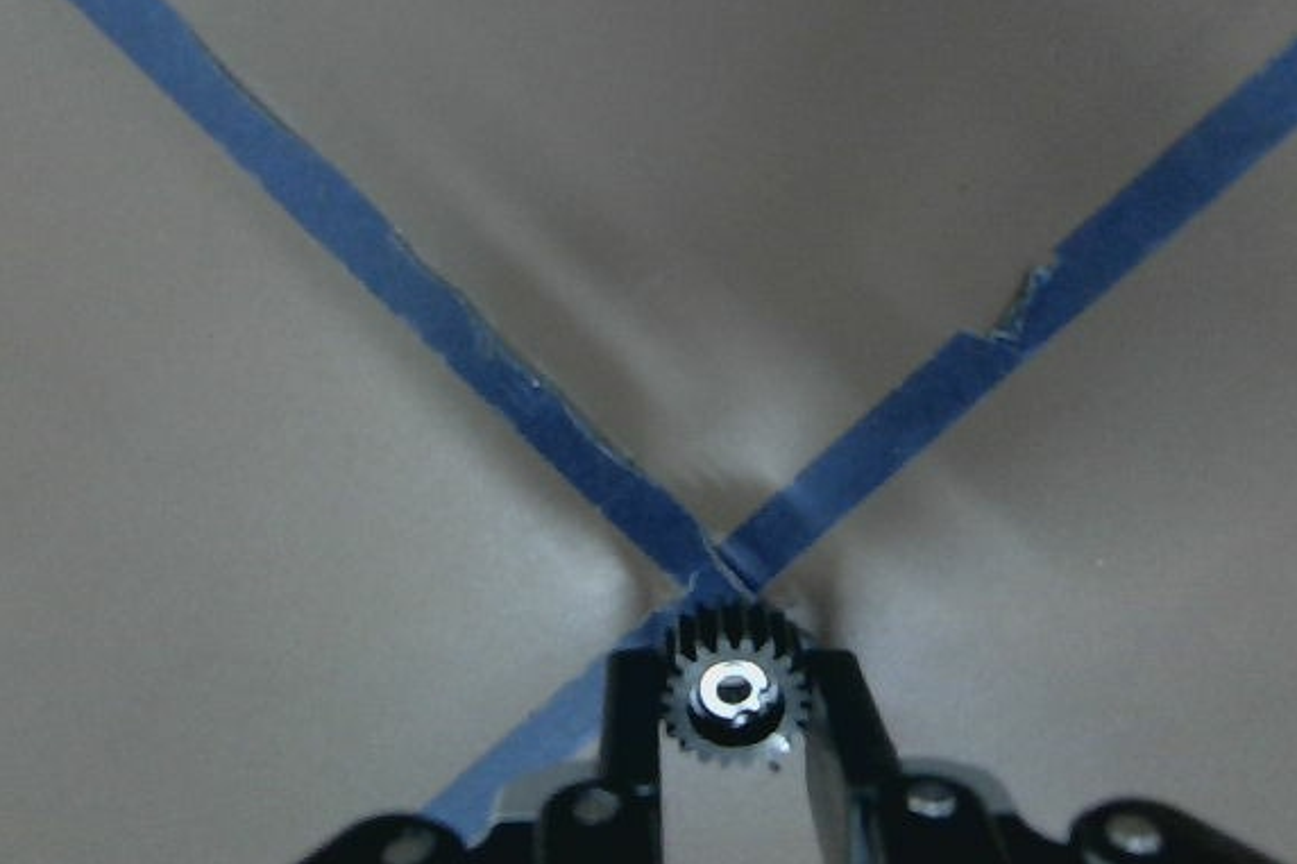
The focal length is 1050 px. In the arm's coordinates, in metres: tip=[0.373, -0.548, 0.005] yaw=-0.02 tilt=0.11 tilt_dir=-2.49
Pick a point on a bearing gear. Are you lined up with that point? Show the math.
Bearing gear: at (735, 699)
Where the gripper would land: (730, 717)
Offset right in the image ≈ 0.001 m
Offset up in the image ≈ 0.009 m
Image right, in the arm's axes = (cos(yaw), sin(yaw)) = (cos(-0.02), sin(-0.02)) = (1.000, -0.020)
Image up, in the arm's axes = (-sin(yaw), cos(yaw)) = (0.020, 1.000)
Move = offset right × image right + offset up × image up = 0.001 × (1.000, -0.020) + 0.009 × (0.020, 1.000) = (0.001, 0.009) m
Target = tip + move = (0.373, -0.548) + (0.001, 0.009) = (0.374, -0.539) m
Distance to move = √(0.001² + 0.009²) = 0.009 m
Lined up (within 0.02 m)? 0.009 < 0.02, so yes
